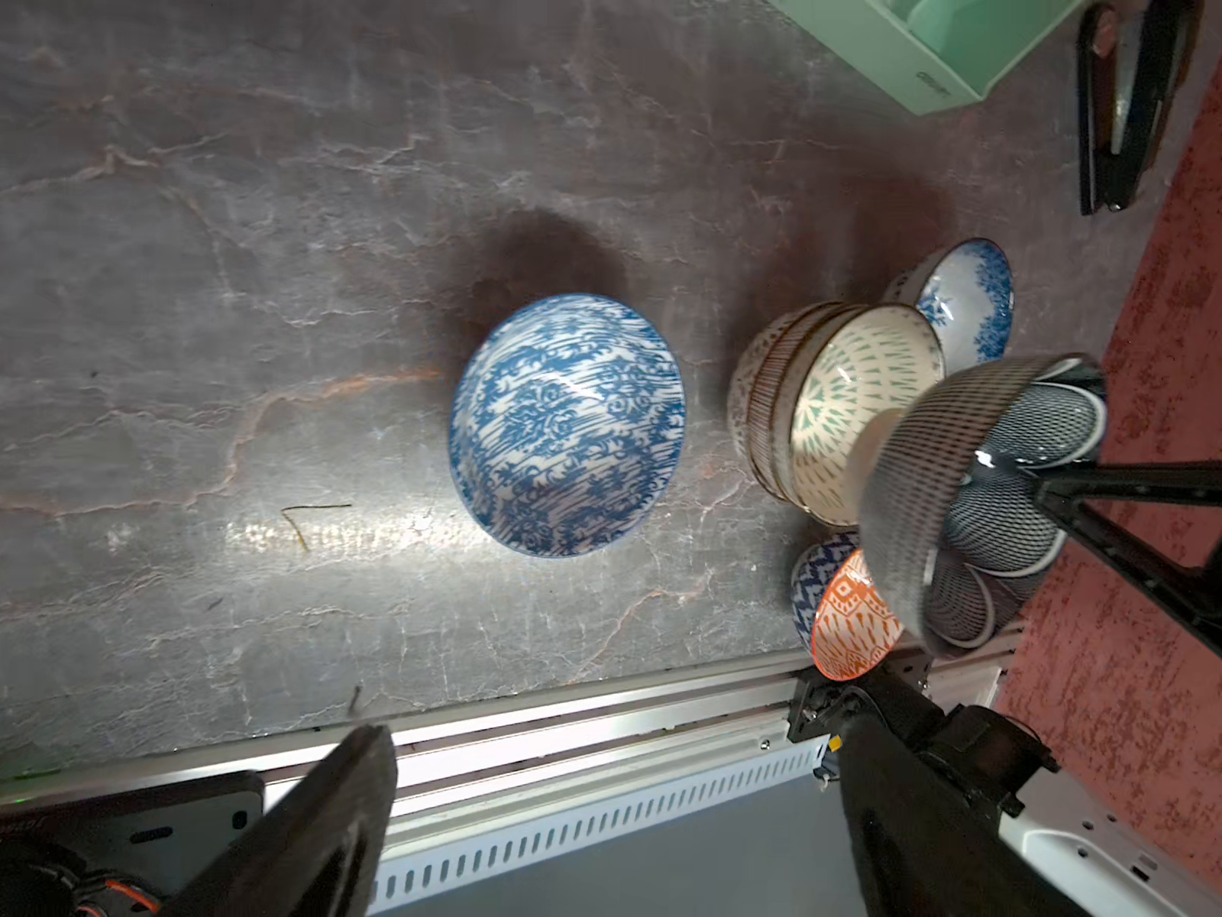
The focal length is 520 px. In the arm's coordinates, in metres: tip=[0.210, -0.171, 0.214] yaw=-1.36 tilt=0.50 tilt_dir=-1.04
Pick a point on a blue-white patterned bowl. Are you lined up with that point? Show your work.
Blue-white patterned bowl: pixel (571, 399)
Spot straight below the gripper: (455, 480)
Error right in the picture ≈ 0.073 m
Error up in the picture ≈ 0.016 m
Picture right, in the arm's axes = (cos(yaw), sin(yaw)) = (cos(-1.36), sin(-1.36)) = (0.209, -0.978)
Picture up, in the arm's axes = (-sin(yaw), cos(yaw)) = (0.978, 0.209)
Move = error right · picture right + error up · picture up = 0.073 · (0.209, -0.978) + 0.016 · (0.978, 0.209) = (0.031, -0.068) m
New position = tip + move = (0.210, -0.171) + (0.031, -0.068) = (0.241, -0.239) m
Distance to move = √(0.031² + (-0.068)²) = 0.075 m
Lined up (within 0.02 m)? 0.075 ≥ 0.02, so no
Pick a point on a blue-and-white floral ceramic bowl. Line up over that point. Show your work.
Blue-and-white floral ceramic bowl: pixel (958, 288)
Spot straight below the gripper: (455, 480)
Error right in the picture ≈ 0.374 m
Error up in the picture ≈ 0.067 m
Picture right, in the arm's axes = (cos(yaw), sin(yaw)) = (cos(-1.36), sin(-1.36)) = (0.209, -0.978)
Picture up, in the arm's axes = (-sin(yaw), cos(yaw)) = (0.978, 0.209)
Move = error right · picture right + error up · picture up = 0.374 · (0.209, -0.978) + 0.067 · (0.978, 0.209) = (0.144, -0.352) m
New position = tip + move = (0.210, -0.171) + (0.144, -0.352) = (0.354, -0.523) m
Distance to move = √(0.144² + (-0.352)²) = 0.380 m
Lined up to begin with (within 0.02 m)? 0.380 ≥ 0.02, so no
